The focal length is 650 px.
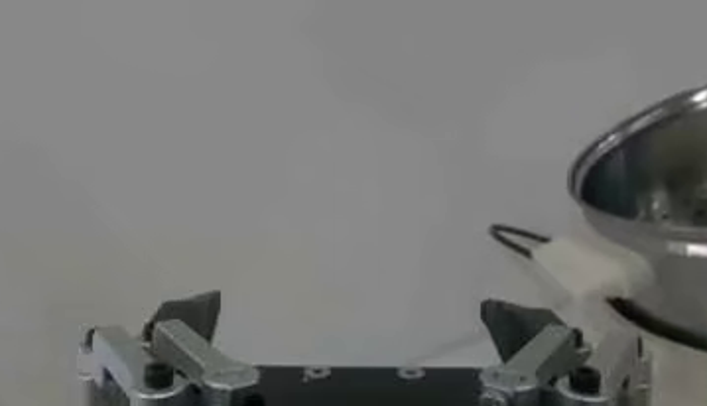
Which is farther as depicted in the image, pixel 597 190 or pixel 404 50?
pixel 404 50

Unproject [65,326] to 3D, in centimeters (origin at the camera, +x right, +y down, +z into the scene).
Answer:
(-29.7, 12.6, 66.2)

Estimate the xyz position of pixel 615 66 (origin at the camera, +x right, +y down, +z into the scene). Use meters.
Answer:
(0.268, -0.141, 0.668)

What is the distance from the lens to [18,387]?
2.203 feet

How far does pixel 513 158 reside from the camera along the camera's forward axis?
2.225 feet

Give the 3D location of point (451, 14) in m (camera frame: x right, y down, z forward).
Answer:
(0.096, -0.186, 0.633)

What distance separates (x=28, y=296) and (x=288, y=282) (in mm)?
266

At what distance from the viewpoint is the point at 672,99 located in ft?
1.667

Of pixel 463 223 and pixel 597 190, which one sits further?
pixel 463 223

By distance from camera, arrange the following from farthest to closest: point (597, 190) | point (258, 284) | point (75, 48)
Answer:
point (258, 284) → point (75, 48) → point (597, 190)

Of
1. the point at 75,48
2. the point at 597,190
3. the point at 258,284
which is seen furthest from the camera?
the point at 258,284

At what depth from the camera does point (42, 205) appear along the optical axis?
2.066 ft

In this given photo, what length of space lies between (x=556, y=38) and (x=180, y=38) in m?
0.374

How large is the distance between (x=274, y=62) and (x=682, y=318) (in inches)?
16.17

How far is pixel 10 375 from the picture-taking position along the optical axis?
26.28 inches

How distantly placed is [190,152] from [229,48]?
110 mm

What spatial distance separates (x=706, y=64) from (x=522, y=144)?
21.0cm

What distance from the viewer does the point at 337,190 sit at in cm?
66.2

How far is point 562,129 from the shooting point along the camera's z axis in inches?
26.68

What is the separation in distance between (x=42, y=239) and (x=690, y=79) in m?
0.686

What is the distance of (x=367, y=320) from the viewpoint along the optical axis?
70.1cm

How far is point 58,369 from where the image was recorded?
671mm

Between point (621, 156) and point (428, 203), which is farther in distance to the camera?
point (428, 203)
